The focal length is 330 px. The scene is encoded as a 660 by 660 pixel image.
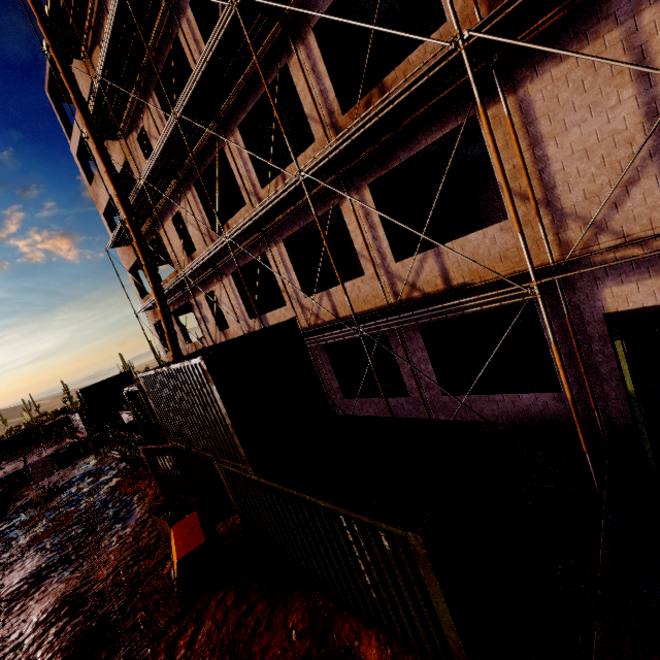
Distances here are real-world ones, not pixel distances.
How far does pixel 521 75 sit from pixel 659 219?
346cm

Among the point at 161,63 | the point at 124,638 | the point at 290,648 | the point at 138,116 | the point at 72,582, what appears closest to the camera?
the point at 290,648

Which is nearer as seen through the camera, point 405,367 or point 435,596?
point 435,596

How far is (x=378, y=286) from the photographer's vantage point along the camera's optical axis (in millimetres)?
9594

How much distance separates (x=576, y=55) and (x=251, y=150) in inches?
380

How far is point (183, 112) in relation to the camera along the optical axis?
10.4 meters

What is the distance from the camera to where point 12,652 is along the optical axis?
813 cm

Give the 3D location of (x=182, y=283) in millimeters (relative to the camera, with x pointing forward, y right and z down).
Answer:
(15781, -7077, -2244)

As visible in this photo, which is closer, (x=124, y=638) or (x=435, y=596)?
(x=435, y=596)

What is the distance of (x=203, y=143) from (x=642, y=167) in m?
12.7

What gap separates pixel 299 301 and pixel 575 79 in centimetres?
899

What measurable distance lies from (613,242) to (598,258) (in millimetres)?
326

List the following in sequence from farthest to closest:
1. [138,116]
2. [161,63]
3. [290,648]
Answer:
[138,116]
[161,63]
[290,648]

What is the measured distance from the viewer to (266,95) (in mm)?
10148

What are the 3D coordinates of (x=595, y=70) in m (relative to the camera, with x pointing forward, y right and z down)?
(5.38, 4.33, -4.23)

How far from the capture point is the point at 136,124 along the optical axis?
50.5 ft

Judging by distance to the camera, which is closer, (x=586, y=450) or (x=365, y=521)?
(x=365, y=521)

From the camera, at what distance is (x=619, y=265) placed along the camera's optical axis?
19.7 feet

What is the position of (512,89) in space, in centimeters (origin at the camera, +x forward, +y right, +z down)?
(614, 339, -448)

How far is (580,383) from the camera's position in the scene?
7.06 metres

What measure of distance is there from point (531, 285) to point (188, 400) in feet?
25.4

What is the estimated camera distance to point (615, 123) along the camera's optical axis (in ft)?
17.8

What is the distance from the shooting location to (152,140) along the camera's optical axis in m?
15.0
